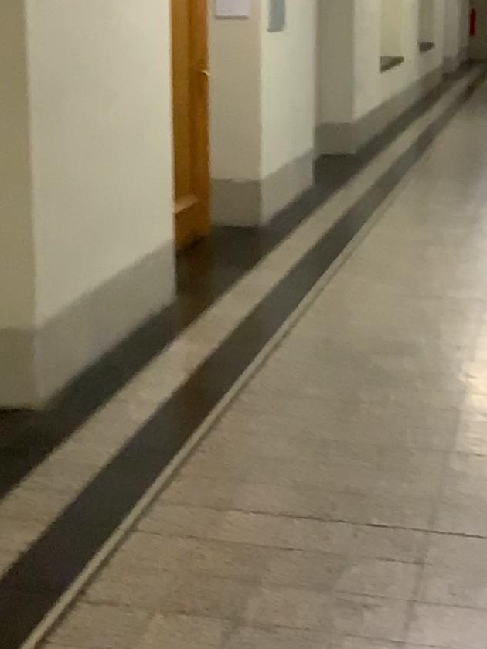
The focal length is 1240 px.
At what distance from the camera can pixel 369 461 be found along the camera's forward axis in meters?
4.01

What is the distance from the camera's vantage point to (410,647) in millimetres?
2949

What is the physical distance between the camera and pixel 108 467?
3.98 m

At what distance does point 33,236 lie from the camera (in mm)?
4487

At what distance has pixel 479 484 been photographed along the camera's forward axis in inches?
150

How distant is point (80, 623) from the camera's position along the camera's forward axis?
10.0ft
